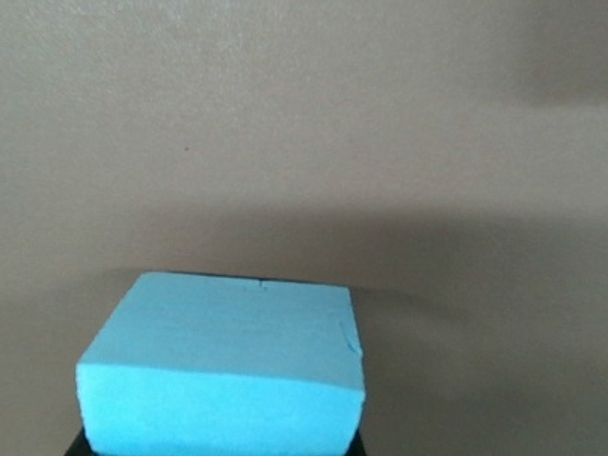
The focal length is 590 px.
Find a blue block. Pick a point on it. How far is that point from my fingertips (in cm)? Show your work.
Where the fingertips would meet: pixel (227, 432), depth ≈ 16.4 cm
Blue block: pixel (221, 384), depth ≈ 12.5 cm
Ahead = object depth - fingertip depth = 12.5 - 16.4 = -3.9 cm
Right of the fingertips ≈ 0.1 cm
Down from the fingertips ≈ -2.5 cm
Total distance = √(ahead² + right² + down²) = √((-3.9)² + 0.1² + (-2.5)²) = 4.6 cm
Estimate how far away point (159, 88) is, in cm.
18.8
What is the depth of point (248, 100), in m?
0.19
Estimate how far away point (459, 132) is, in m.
0.18
